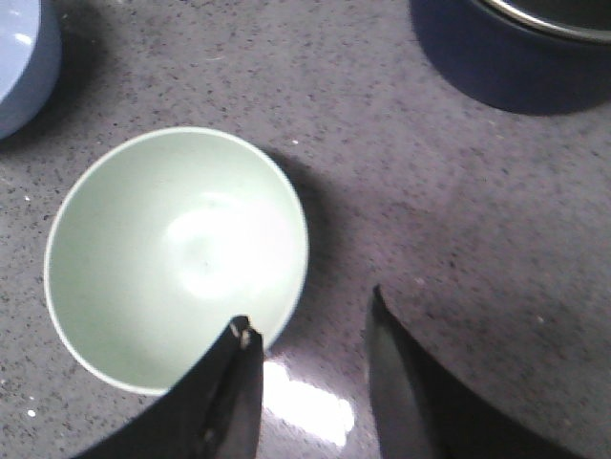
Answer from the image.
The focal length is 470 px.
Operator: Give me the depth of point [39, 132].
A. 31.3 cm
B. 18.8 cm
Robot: A.
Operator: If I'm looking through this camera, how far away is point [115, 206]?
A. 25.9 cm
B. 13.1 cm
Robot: A.
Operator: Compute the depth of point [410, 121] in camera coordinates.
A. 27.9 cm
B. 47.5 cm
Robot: A.
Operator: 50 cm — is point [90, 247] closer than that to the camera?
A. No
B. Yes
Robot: B.
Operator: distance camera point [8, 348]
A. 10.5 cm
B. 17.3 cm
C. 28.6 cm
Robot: C.
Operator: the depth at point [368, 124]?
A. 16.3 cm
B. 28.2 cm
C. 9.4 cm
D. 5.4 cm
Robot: B.
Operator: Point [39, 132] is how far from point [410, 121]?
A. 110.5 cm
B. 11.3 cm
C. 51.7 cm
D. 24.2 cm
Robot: D.
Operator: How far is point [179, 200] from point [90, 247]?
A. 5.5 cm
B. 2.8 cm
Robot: A.
